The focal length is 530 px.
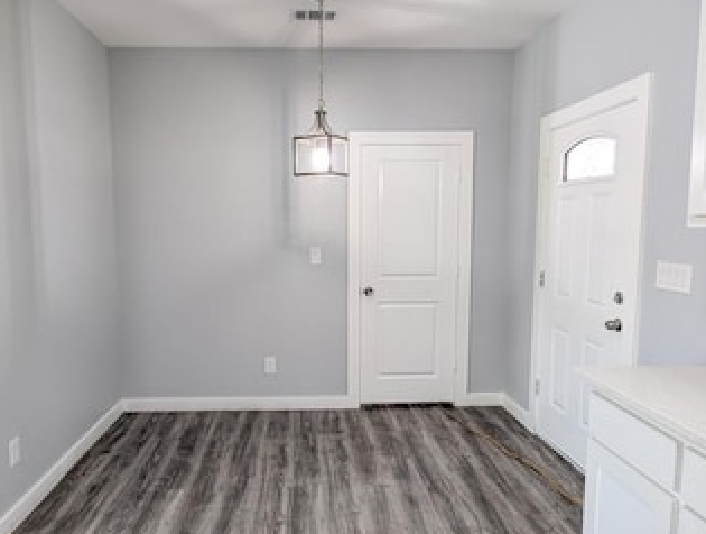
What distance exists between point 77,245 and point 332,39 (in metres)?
2.16

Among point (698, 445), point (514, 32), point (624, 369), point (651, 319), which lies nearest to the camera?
point (698, 445)

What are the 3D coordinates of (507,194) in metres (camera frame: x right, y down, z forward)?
(1.12, -0.54, 4.03)

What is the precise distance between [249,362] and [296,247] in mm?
946

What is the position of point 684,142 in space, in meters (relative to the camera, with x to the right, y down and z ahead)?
(1.33, -0.50, 2.26)

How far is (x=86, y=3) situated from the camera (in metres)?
2.95

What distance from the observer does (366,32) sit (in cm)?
350

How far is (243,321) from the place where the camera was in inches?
155

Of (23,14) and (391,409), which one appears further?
(391,409)

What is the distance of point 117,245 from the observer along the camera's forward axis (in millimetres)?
3785

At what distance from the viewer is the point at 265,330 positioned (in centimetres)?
396

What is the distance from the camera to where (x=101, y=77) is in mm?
3581

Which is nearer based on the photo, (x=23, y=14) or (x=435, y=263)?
(x=23, y=14)

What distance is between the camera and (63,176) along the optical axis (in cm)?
298

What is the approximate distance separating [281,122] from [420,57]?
1.11m

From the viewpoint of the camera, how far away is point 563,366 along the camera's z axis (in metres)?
3.28

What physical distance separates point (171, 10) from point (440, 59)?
1.89 metres

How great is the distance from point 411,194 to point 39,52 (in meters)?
2.50

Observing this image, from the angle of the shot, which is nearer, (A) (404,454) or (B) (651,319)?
(B) (651,319)

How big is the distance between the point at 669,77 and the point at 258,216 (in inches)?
102

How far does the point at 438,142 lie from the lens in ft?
12.9

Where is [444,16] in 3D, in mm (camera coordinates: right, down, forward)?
(530, -1506, 3274)

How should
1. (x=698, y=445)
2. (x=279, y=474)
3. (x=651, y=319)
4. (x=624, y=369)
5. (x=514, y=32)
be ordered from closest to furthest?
(x=698, y=445)
(x=624, y=369)
(x=651, y=319)
(x=279, y=474)
(x=514, y=32)
